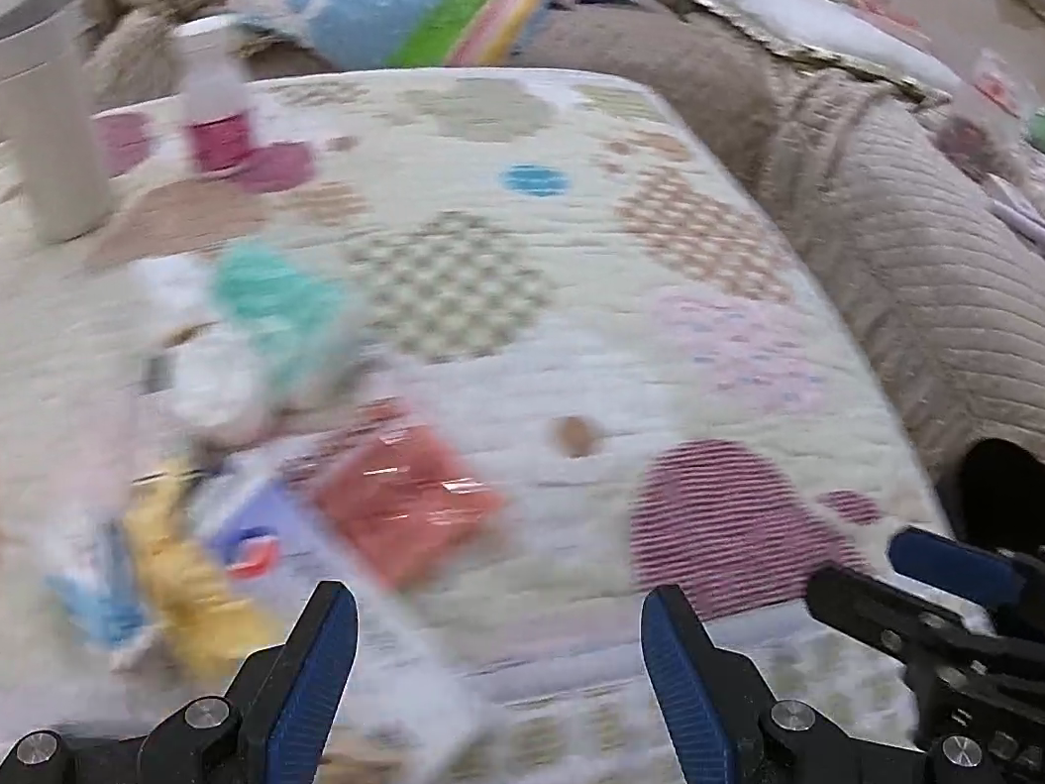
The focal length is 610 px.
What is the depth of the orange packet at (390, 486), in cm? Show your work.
Real size: about 6.1 cm
Opposite edges: (337, 431), (451, 549)
Apparent size = sqrt((451 - 337)^2 + (549 - 431)^2) = 164 px
Depth = focal length * real size / apparent size = 610 * 6.1 / 164 = 22.7 cm
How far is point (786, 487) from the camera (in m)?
0.267
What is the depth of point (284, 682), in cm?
8.5
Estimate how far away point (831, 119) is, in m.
0.925
